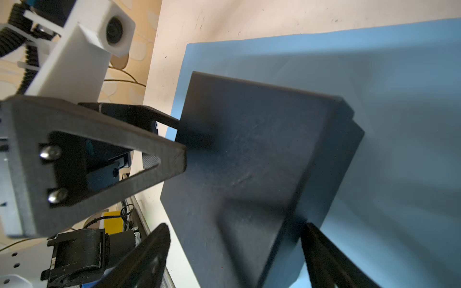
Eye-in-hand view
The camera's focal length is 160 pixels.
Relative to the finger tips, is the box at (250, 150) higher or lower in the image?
The box at (250, 150) is higher in the image.

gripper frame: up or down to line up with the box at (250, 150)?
Move up.

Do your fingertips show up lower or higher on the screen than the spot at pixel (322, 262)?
The fingertips are higher in the picture.

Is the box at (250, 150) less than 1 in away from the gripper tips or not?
no

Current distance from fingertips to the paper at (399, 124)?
I'd put it at 12.2 cm.

